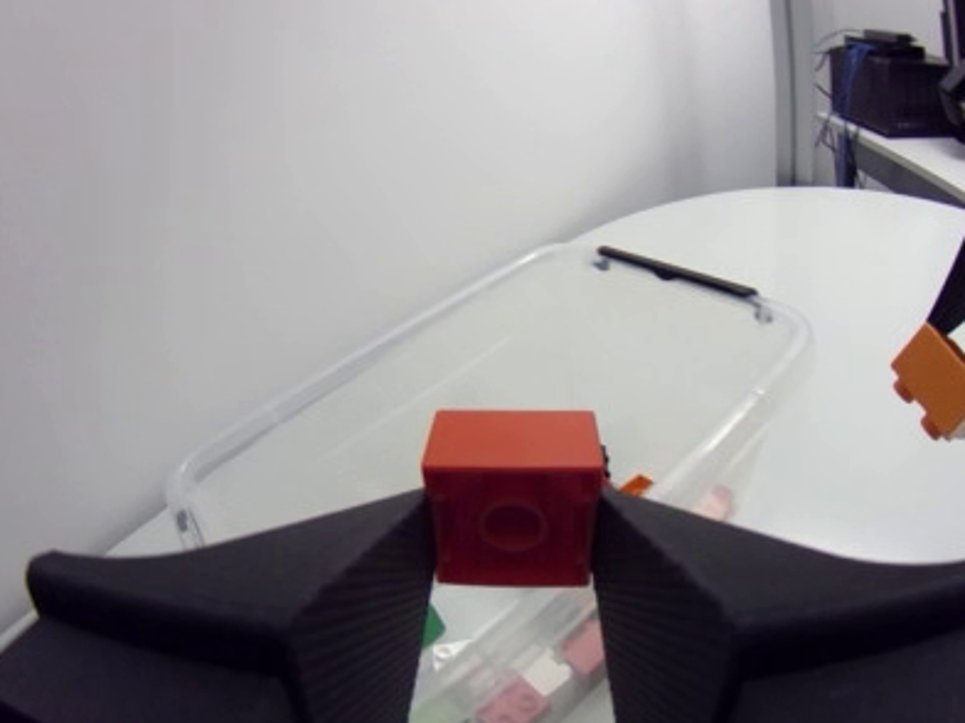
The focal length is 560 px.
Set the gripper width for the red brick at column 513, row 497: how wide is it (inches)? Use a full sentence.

Measured across, the red brick at column 513, row 497 comes to 1.2 in.

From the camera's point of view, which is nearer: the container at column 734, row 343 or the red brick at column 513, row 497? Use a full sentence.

Between the container at column 734, row 343 and the red brick at column 513, row 497, the one that comes first in depth is the red brick.

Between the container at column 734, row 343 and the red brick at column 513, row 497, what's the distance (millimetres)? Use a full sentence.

The actual distance between the container at column 734, row 343 and the red brick at column 513, row 497 is close to 221 mm.

